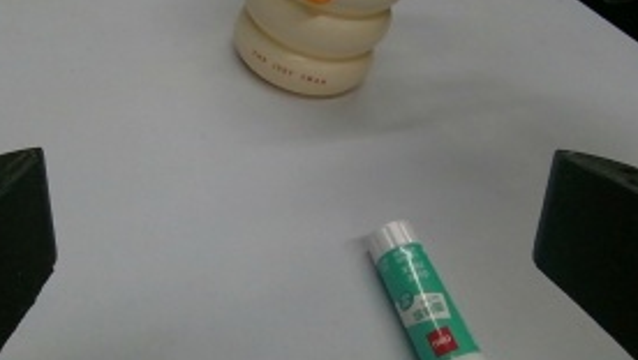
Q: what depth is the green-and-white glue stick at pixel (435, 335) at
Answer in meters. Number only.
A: 0.229
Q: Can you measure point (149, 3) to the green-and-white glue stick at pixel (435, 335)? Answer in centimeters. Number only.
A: 30.4
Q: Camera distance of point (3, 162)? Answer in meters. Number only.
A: 0.075
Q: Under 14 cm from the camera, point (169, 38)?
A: No
